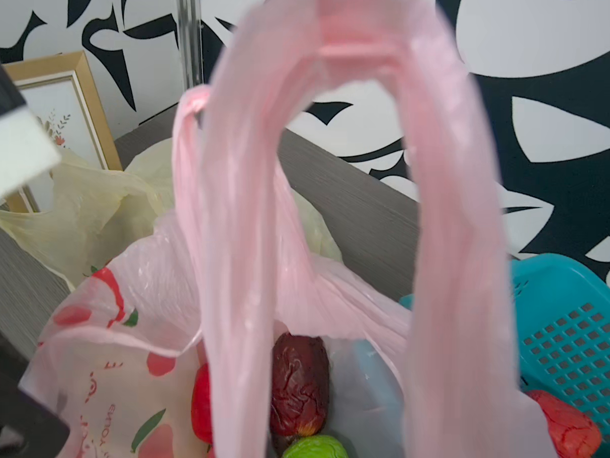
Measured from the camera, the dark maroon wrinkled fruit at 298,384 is 277 mm away.
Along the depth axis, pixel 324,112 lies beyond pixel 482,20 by 176 mm.
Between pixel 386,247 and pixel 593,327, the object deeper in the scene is pixel 386,247.
